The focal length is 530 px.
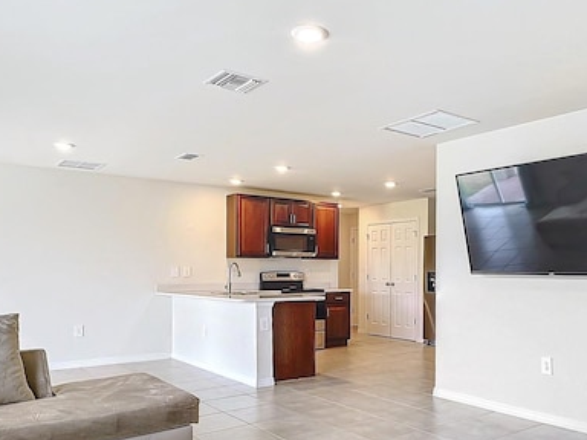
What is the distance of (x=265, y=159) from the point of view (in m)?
5.76

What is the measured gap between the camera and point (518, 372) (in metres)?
4.02

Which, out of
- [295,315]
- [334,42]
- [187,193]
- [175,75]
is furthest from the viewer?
[187,193]

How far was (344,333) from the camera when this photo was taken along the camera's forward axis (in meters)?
8.25

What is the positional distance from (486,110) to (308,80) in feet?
4.59

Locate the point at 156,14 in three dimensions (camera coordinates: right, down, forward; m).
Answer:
(-0.60, -0.92, 2.52)

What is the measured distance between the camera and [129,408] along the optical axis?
2.82 meters

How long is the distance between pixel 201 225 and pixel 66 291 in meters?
1.88

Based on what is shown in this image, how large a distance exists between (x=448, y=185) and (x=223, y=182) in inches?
139

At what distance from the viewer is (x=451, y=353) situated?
4.58 metres

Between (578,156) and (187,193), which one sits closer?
(578,156)

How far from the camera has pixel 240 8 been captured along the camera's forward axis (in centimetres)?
242

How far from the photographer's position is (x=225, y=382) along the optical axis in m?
5.55

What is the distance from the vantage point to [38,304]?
637 cm

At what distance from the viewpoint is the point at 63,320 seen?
6503 millimetres

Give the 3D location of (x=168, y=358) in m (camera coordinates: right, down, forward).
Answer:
(-1.62, 1.83, 7.09)

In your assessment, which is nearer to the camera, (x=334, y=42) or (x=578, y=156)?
(x=334, y=42)

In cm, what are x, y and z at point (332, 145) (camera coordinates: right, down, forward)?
(38, -69, 502)

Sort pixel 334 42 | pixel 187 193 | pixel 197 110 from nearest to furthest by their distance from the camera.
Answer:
1. pixel 334 42
2. pixel 197 110
3. pixel 187 193

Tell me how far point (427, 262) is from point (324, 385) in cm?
375

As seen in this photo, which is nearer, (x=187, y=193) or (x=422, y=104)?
(x=422, y=104)

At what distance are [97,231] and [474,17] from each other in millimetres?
5557

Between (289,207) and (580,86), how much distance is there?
505cm
